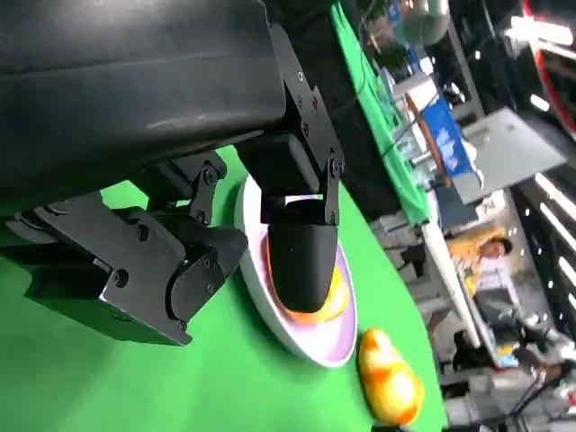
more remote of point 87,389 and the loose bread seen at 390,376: the loose bread seen at 390,376
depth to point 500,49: 5582 mm
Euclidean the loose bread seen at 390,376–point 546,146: 1321 mm
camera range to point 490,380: 2354 mm
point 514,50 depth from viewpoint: 5437 mm
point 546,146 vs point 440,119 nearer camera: point 440,119
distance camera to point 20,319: 132 mm
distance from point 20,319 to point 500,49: 6989 mm
